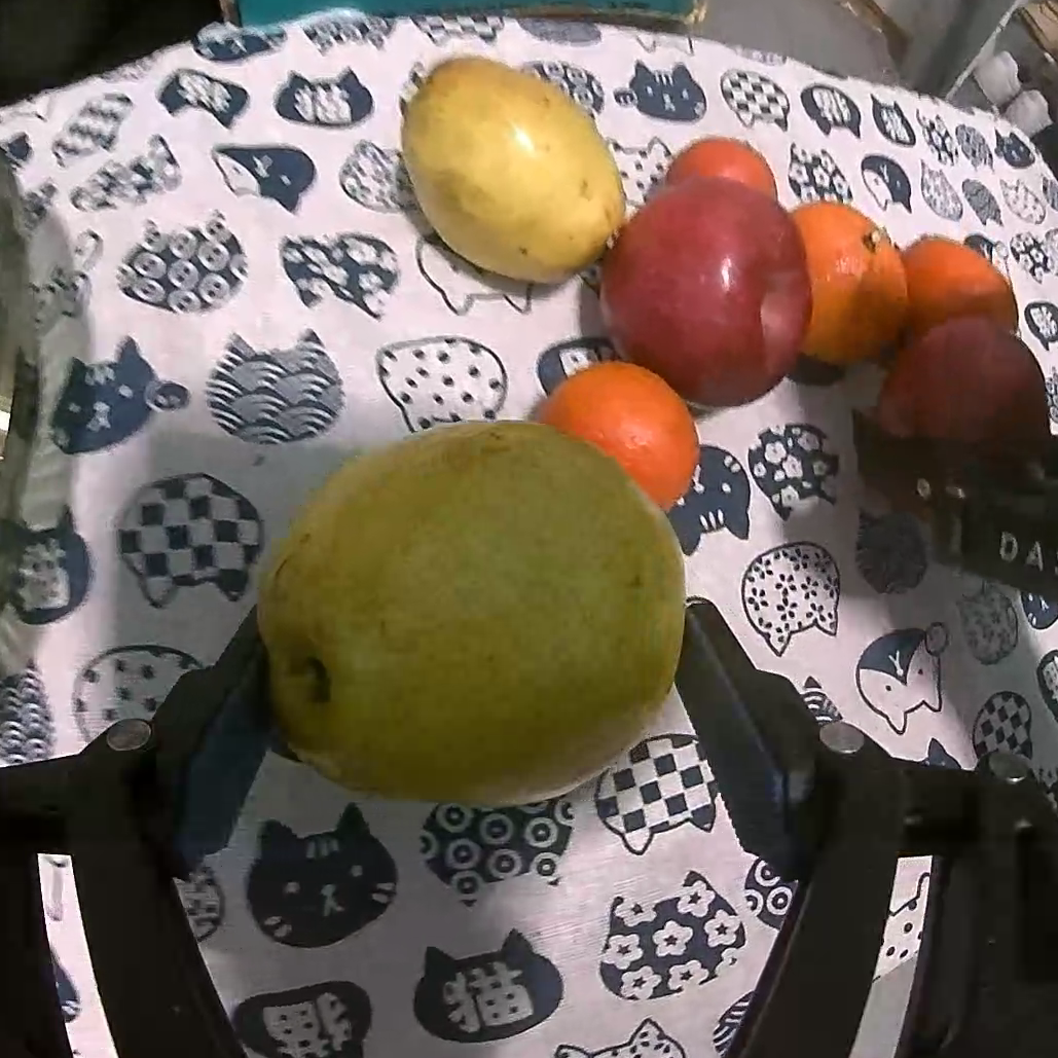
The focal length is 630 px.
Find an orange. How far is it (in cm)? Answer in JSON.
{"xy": [625, 409], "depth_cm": 16.1}
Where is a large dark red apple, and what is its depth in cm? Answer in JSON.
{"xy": [704, 284], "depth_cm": 15.9}
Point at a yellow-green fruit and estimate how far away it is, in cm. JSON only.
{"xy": [471, 609], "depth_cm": 8.1}
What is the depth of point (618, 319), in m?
0.183
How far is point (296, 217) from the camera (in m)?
0.204
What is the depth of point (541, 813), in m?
0.150
